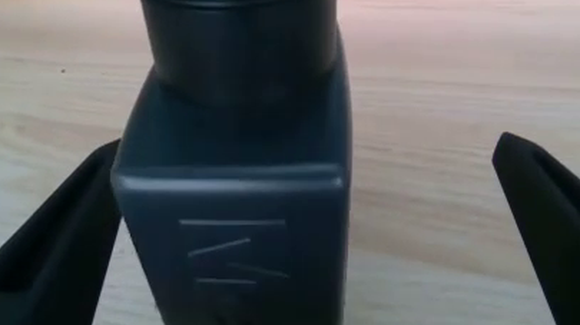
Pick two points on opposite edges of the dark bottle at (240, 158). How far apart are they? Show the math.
True size ≈ 3.6 cm
Edges: (116, 158), (350, 158)
Size in pixels = 350 − 116 = 234 px
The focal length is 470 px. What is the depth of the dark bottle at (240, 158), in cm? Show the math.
Distance = focal length × true size ÷ size in pixels = 470 × 3.6 ÷ 234 = 7.2 cm
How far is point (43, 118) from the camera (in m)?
0.275
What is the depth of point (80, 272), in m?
0.089
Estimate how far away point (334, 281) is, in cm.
8.2
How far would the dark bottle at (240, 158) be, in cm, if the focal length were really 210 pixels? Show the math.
Distance = focal length × true size ÷ size in pixels = 210 × 3.6 ÷ 234 = 3.2 cm
